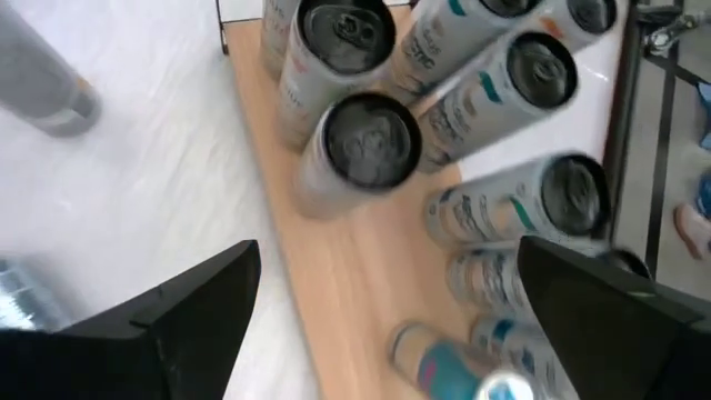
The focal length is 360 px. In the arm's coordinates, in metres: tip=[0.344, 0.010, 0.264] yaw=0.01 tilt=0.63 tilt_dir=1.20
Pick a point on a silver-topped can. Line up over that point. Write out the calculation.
Silver-topped can: pixel (514, 85)
Where the gripper would land: (300, 271)
Offset right in the image ≈ 0.107 m
Offset up in the image ≈ 0.111 m
Image right, in the arm's axes = (cos(yaw), sin(yaw)) = (cos(0.01), sin(0.01)) = (1.000, 0.010)
Image up, in the arm's axes = (-sin(yaw), cos(yaw)) = (-0.010, 1.000)
Move = offset right · image right + offset up · image up = 0.107 · (1.000, 0.010) + 0.111 · (-0.010, 1.000) = (0.106, 0.112) m
Goal = tip + move = (0.344, 0.010) + (0.106, 0.112) = (0.450, 0.122) m
Distance to move = √(0.106² + 0.112²) = 0.154 m
Lined up already (within 0.02 m)? 0.154 ≥ 0.02, so no
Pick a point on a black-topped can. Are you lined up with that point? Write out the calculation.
Black-topped can: pixel (544, 199)
Where the gripper would land: (300, 271)
Offset right in the image ≈ 0.124 m
Offset up in the image ≈ 0.041 m
Image right, in the arm's axes = (cos(yaw), sin(yaw)) = (cos(0.01), sin(0.01)) = (1.000, 0.010)
Image up, in the arm's axes = (-sin(yaw), cos(yaw)) = (-0.010, 1.000)
Move = offset right · image right + offset up · image up = 0.124 · (1.000, 0.010) + 0.041 · (-0.010, 1.000) = (0.124, 0.042) m
Goal = tip + move = (0.344, 0.010) + (0.124, 0.042) = (0.468, 0.052) m
Distance to move = √(0.124² + 0.042²) = 0.131 m
Lined up (within 0.02 m)? 0.131 ≥ 0.02, so no
